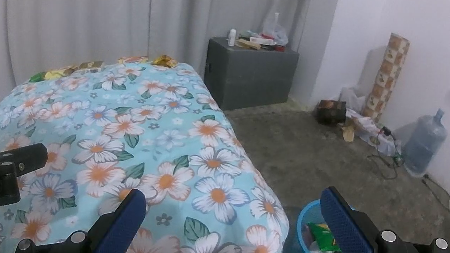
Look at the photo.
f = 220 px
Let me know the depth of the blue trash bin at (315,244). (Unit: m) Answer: 0.520
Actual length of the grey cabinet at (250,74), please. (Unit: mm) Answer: 625
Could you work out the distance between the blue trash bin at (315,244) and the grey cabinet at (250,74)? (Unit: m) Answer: 1.041
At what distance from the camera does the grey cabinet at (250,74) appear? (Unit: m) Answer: 1.308
